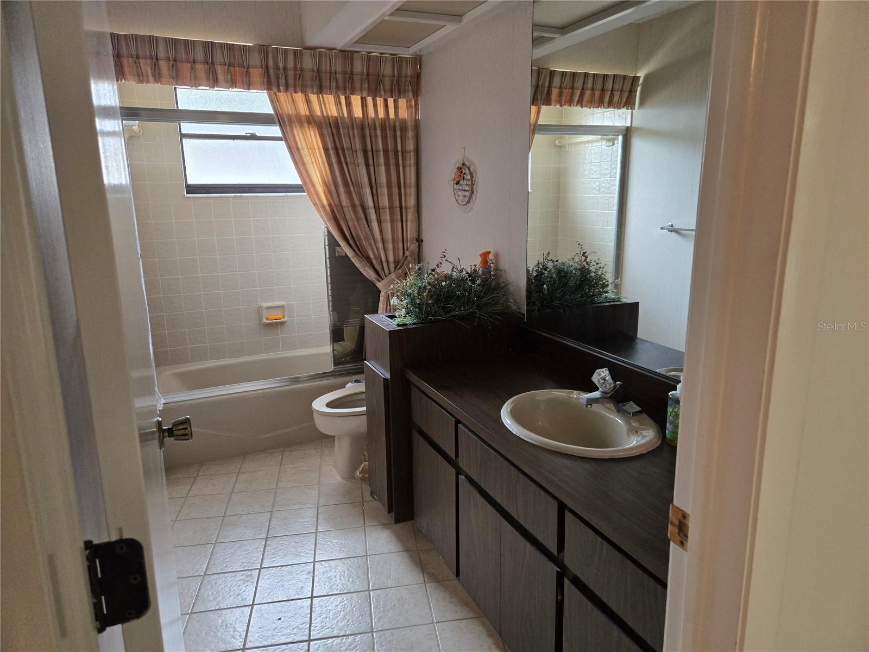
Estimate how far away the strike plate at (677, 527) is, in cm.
80.2
